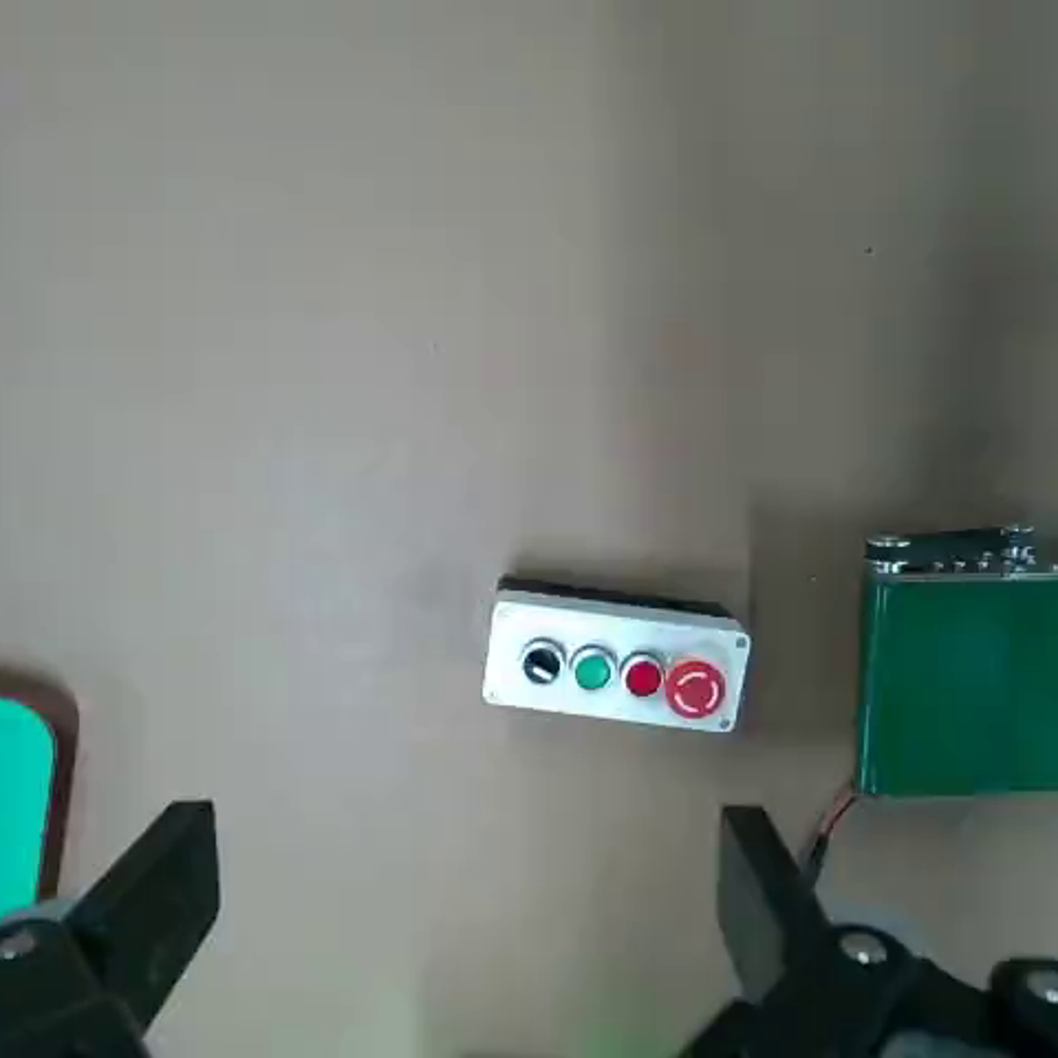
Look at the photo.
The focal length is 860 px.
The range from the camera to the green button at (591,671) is 21.8 in.
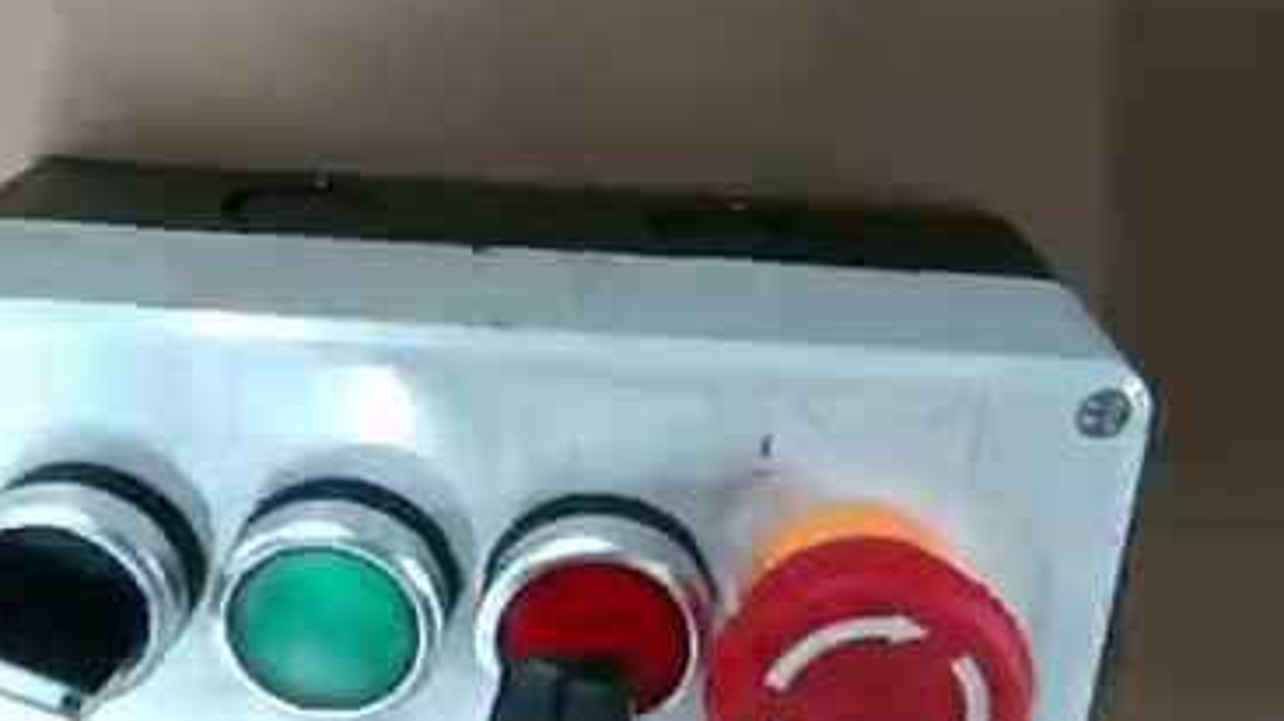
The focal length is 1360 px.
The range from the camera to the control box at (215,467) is 6.7 in.
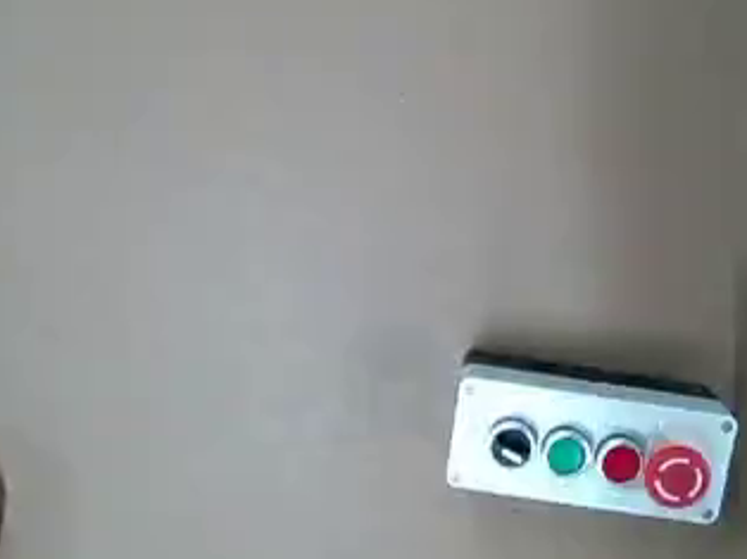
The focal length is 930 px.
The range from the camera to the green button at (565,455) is 21.8 in.
